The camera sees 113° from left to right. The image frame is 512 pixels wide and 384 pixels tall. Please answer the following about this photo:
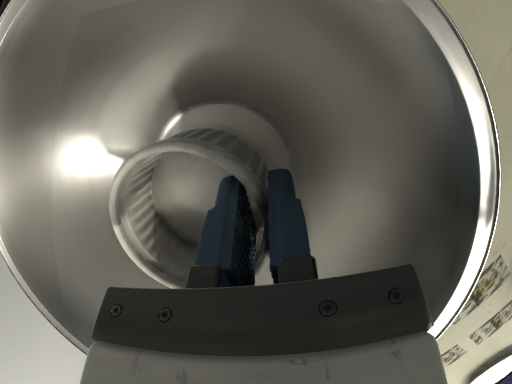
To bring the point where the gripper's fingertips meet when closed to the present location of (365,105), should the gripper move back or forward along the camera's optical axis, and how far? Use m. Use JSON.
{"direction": "back", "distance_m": 0.018}

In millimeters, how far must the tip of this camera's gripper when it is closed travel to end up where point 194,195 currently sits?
49

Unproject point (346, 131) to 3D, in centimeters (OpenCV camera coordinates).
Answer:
(5.1, -3.4, 13.8)

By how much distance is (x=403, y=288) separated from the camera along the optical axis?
5.5 centimetres

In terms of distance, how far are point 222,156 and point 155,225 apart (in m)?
0.09

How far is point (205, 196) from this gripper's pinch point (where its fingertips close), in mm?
43

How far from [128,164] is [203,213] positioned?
0.06 meters

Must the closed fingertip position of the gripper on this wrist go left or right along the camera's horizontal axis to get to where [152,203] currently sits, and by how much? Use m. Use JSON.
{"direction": "left", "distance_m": 0.072}

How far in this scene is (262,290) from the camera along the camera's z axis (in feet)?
0.21

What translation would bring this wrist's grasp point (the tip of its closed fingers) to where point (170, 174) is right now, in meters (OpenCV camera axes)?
(-0.056, -0.016, 0.023)

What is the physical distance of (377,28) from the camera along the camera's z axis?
0.212 ft

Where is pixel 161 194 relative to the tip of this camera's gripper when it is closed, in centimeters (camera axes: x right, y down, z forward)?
(-6.4, -0.3, 3.0)

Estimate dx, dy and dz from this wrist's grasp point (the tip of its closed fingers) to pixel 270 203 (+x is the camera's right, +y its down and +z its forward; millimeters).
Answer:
(3, 0, -31)

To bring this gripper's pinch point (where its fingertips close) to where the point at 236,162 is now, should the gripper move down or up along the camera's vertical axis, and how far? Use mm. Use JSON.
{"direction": "up", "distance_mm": 17}

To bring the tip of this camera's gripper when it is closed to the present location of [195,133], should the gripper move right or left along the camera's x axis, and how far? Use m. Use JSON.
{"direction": "left", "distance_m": 0.034}

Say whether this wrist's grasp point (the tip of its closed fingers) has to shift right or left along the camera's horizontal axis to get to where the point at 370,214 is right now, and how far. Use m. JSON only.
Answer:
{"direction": "right", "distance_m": 0.065}

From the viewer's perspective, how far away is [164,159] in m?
0.15

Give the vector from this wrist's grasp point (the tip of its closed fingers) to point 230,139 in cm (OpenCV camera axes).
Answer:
(-1.6, -3.3, 0.4)

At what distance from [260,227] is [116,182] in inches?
3.46

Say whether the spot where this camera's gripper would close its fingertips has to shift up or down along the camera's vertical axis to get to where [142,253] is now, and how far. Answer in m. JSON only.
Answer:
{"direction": "down", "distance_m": 0.032}
